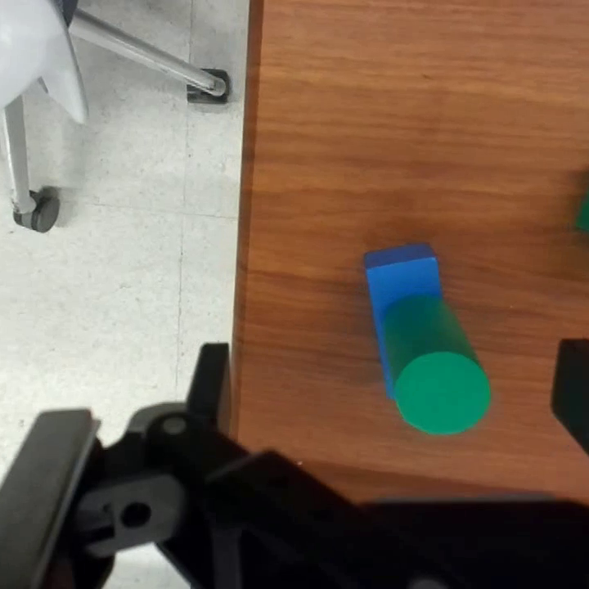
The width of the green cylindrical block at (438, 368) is 2.7 centimeters.
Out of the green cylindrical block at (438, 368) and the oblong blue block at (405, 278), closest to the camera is the green cylindrical block.
